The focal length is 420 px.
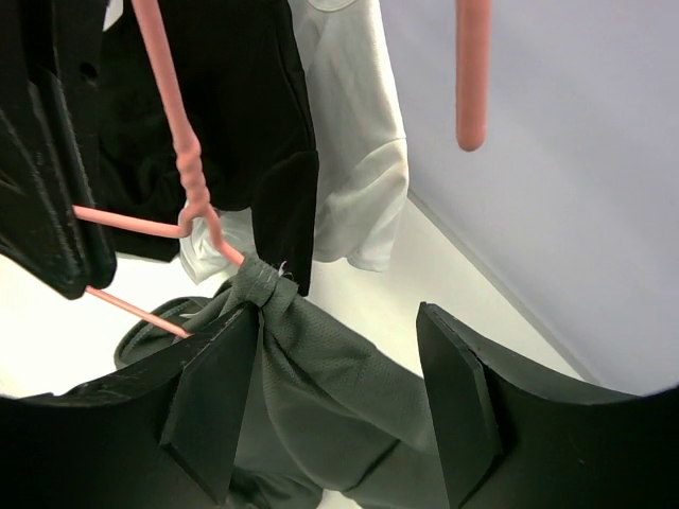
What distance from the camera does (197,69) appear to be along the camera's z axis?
19.13 inches

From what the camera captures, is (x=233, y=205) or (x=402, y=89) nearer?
(x=233, y=205)

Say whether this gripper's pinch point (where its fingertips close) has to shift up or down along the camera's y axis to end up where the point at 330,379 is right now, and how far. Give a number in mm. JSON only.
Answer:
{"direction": "down", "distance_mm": 26}

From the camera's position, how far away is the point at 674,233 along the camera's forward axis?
494 mm

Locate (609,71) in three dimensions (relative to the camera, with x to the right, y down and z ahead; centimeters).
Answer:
(29.7, -19.7, 44.8)

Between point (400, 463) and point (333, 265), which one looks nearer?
point (400, 463)

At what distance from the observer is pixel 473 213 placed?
2.191 ft

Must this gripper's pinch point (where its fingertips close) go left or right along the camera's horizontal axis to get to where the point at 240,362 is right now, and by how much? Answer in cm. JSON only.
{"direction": "left", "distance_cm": 2.9}

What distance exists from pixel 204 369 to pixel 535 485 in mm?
68

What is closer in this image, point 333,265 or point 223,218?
point 223,218

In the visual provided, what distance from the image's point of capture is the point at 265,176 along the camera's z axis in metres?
0.38

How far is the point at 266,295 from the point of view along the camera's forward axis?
141 mm

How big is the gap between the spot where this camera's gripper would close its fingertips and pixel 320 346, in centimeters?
1.4

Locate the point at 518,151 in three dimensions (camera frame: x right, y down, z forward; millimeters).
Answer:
(248, -138, 564)

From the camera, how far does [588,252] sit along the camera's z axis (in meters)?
0.58

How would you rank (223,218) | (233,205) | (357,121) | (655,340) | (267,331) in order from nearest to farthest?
(267,331) → (357,121) → (233,205) → (223,218) → (655,340)

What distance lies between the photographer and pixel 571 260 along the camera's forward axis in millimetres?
602

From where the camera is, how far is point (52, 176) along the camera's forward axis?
136mm

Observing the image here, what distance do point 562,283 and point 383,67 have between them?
0.47 meters

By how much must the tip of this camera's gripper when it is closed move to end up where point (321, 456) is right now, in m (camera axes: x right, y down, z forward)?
(-0.007, 0.075, 0.047)

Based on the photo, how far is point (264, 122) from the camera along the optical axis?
380 millimetres

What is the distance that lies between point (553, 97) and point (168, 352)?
0.54 metres

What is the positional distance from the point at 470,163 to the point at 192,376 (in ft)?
1.98

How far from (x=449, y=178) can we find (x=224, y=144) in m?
0.35

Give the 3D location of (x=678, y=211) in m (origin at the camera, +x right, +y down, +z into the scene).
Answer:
(0.398, -0.048, 0.479)

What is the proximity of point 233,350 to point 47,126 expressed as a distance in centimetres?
9.9

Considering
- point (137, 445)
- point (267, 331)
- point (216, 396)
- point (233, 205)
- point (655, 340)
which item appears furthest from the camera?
point (655, 340)
